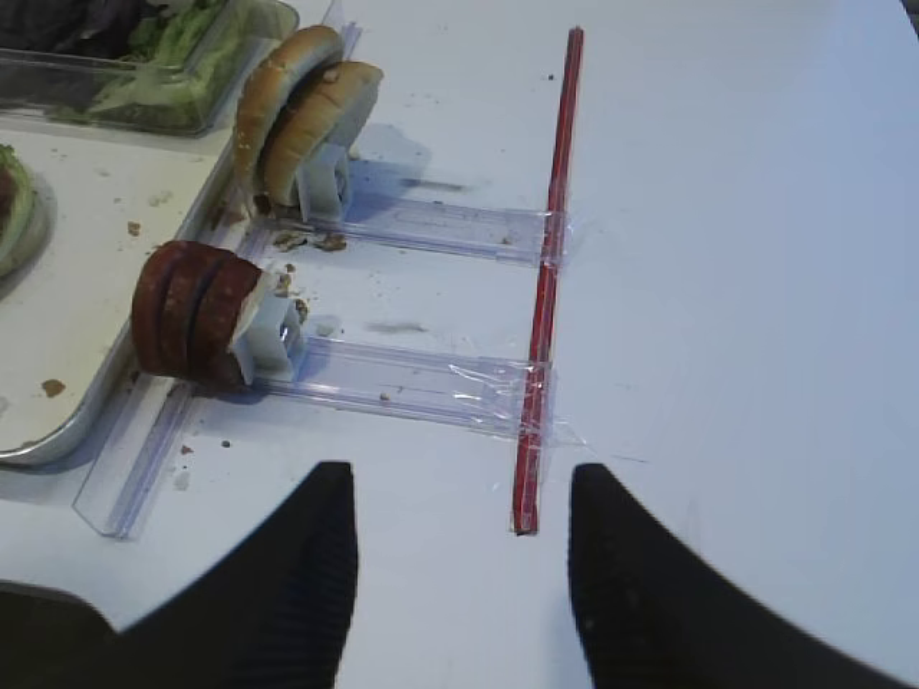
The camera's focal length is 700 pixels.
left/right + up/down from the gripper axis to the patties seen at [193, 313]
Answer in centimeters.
Go 11.1 cm to the left and 3.6 cm down.

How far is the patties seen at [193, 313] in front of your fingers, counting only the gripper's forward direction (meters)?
0.170 m or so.

